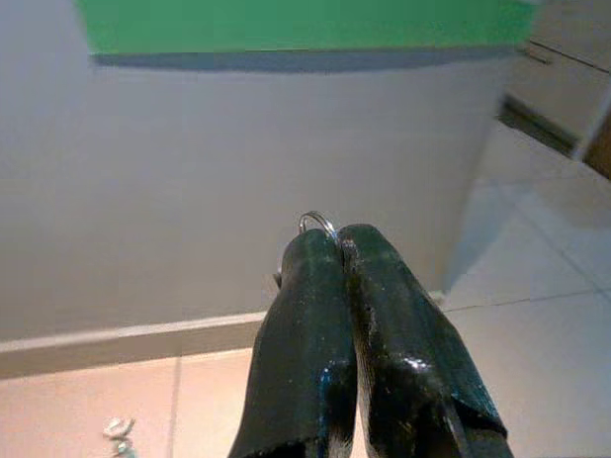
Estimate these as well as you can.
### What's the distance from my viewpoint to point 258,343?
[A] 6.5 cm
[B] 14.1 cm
[A] 6.5 cm

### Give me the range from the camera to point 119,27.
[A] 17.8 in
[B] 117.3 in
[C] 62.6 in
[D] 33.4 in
[A] 17.8 in

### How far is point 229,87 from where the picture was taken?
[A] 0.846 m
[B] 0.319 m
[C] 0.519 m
[C] 0.519 m

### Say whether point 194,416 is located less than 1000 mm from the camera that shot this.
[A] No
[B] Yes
[B] Yes

